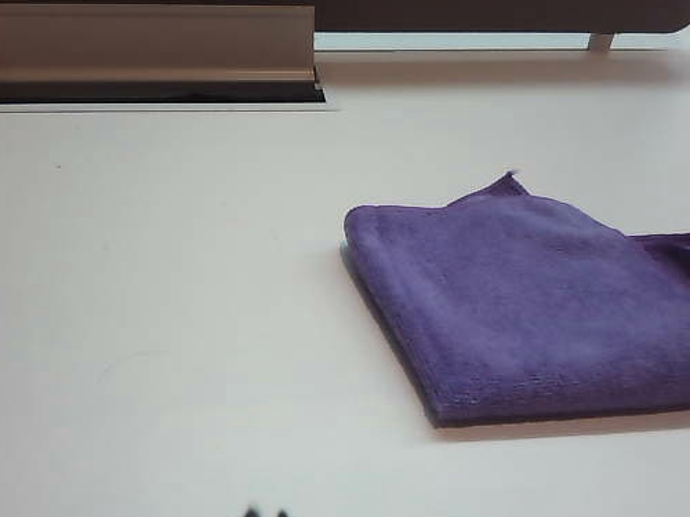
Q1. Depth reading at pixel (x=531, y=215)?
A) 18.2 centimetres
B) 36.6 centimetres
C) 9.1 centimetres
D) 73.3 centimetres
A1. B

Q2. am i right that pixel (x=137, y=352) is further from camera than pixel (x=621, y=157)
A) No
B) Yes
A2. A

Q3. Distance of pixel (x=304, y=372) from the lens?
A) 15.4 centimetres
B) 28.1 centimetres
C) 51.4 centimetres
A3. B

